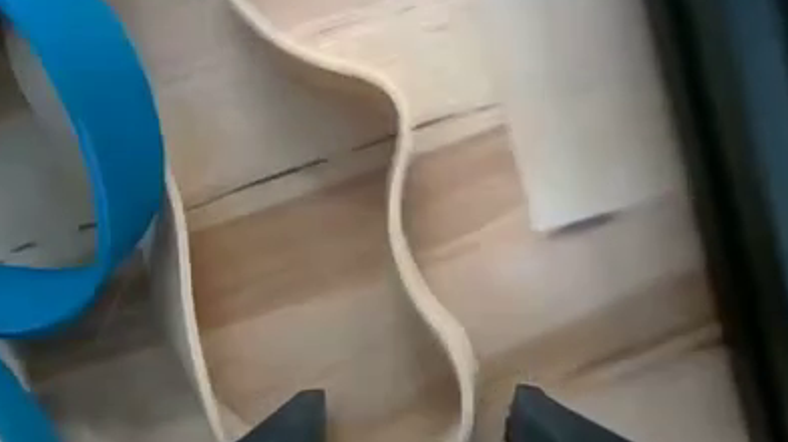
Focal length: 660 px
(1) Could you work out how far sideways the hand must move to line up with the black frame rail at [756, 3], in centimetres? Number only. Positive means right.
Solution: +4.6
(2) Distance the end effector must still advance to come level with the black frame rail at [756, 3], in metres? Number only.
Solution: 0.007
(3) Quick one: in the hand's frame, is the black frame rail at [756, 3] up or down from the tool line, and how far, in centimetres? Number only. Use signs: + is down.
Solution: -6.4
